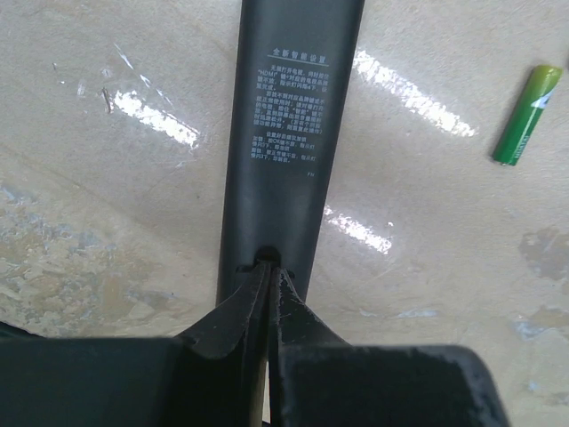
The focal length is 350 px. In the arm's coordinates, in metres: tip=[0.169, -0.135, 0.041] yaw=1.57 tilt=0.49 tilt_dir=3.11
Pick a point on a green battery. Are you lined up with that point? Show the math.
Green battery: at (544, 77)
Where the gripper would land: (271, 259)
Error right in the picture ≈ 0.116 m
Error up in the picture ≈ 0.080 m
Picture right, in the arm's axes = (cos(yaw), sin(yaw)) = (cos(1.57), sin(1.57)) = (0.001, 1.000)
Picture up, in the arm's axes = (-sin(yaw), cos(yaw)) = (-1.000, 0.001)
Move = error right × picture right + error up × picture up = 0.116 × (0.001, 1.000) + 0.080 × (-1.000, 0.001) = (-0.080, 0.116) m
Goal = tip + move = (0.169, -0.135) + (-0.080, 0.116) = (0.089, -0.019) m
Distance to move = √((-0.080)² + 0.116²) = 0.141 m
Lined up (within 0.02 m)? 0.141 ≥ 0.02, so no
